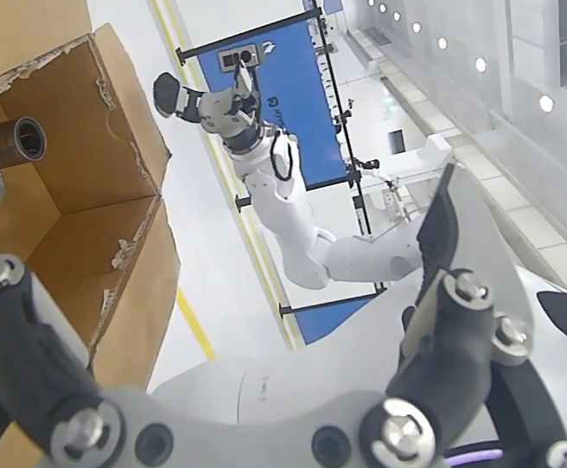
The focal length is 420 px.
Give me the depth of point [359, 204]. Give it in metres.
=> approximately 3.94 metres
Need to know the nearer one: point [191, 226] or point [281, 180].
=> point [281, 180]
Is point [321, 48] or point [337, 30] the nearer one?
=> point [321, 48]
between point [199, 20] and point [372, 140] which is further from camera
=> point [372, 140]
